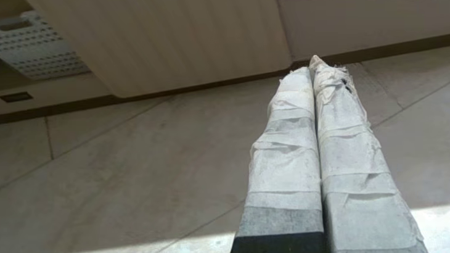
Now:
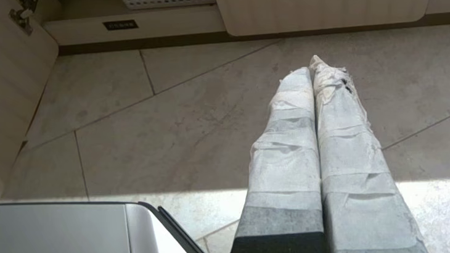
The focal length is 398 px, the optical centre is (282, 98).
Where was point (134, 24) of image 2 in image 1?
[28, 96]
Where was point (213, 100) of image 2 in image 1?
[103, 161]
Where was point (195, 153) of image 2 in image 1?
[80, 214]
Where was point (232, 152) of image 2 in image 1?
[114, 210]
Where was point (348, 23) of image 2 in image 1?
[224, 77]
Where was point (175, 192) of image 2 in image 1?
out of view
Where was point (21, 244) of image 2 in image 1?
out of view
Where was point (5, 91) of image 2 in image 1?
out of view
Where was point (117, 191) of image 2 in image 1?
out of view
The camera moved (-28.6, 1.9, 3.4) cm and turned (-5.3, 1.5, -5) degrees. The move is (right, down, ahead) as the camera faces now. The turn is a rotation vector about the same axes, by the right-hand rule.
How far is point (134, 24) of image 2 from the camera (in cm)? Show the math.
Match in image 1: (28, 96)
Lens distortion: small
With the camera's turn undone = (28, 96) rotated by (5.3, -1.5, 5) degrees = (14, 36)
Disparity in x = 14 − 134 = -120 px
Pixels from centre = 14 − 282 = -268 px
Depth = (focal length × move right − pixels from centre × move ahead) / disparity = (398 × (-28.6) − (-268) × 3.4) / (-120) = (-11382.8 − (-911.2)) / (-120) = -10471.6 / (-120) = 87.3 cm
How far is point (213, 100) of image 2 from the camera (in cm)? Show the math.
Match in image 1: (103, 161)
Lens distortion: small
With the camera's turn undone = (103, 161) rotated by (5.3, -1.5, 5) degrees = (89, 108)
Disparity in x = 89 − 213 = -124 px
Pixels from centre = 89 − 282 = -193 px
Depth = (focal length × move right − pixels from centre × move ahead) / disparity = (398 × (-28.6) − (-193) × 3.4) / (-124) = (-11382.8 − (-656.2)) / (-124) = -10726.6 / (-124) = 86.5 cm
